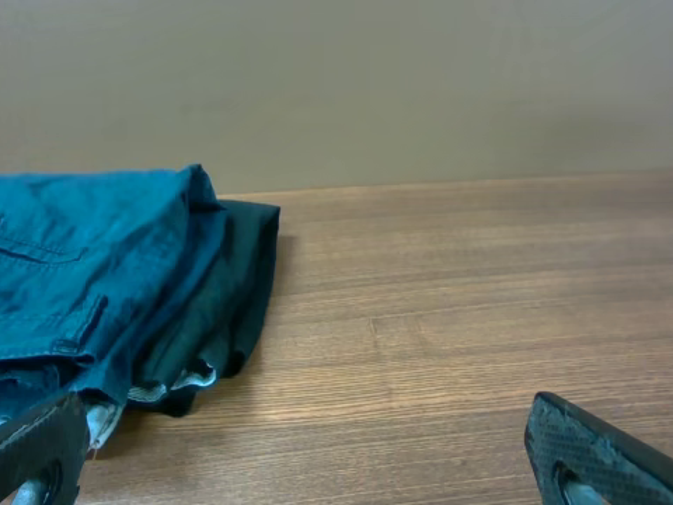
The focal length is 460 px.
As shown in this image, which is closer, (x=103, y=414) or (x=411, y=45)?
(x=103, y=414)

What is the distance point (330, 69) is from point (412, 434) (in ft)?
1.378

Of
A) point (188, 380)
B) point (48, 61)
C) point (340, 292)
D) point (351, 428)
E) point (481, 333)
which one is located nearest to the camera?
point (188, 380)

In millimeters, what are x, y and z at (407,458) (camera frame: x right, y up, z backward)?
(42, -124, -275)

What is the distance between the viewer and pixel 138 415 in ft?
0.971

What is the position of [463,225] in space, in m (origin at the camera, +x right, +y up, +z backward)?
(0.143, 0.031, -0.526)

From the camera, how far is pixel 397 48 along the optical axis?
538mm

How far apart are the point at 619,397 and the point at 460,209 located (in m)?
0.288

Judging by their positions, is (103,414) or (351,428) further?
(351,428)

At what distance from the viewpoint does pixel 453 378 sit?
13.01 inches

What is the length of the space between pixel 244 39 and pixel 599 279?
446 mm

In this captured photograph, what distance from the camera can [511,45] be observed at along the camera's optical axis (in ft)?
1.811

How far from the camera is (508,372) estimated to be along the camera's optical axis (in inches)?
13.19

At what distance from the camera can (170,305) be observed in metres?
0.291

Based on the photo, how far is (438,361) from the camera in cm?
34.4

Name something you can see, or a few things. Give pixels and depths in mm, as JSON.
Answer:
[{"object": "teal-blue garment", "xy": [16, 265], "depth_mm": 276}]

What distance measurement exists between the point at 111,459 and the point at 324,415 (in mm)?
135

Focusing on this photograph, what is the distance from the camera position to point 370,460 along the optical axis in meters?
0.273
